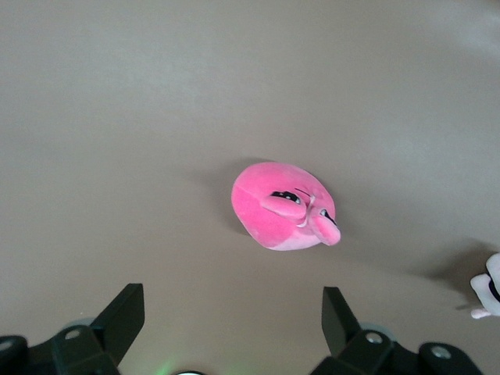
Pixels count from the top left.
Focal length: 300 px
| the pink toy at pixel (285, 208) offset left or right (cm) | right 5.6 |
| the pink toy at pixel (285, 208) distance along gripper axis (cm) | 25.5 |
